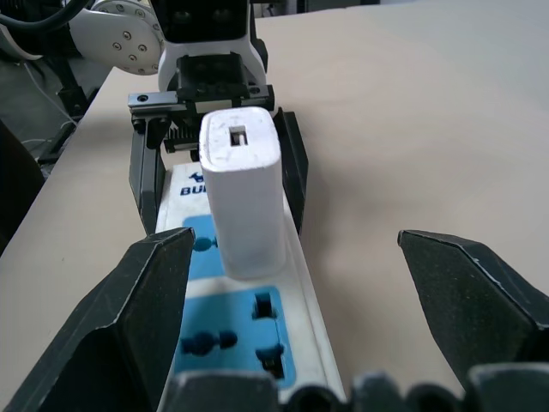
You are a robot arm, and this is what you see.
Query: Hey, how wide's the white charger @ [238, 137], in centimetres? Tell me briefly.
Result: For the white charger @ [238, 137], the width is 2.3 cm.
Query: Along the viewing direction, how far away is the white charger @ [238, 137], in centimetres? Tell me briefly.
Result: The range from the camera to the white charger @ [238, 137] is 10.7 cm.
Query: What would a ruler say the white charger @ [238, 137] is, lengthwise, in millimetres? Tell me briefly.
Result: Along its longest axis, the white charger @ [238, 137] measures 58 mm.
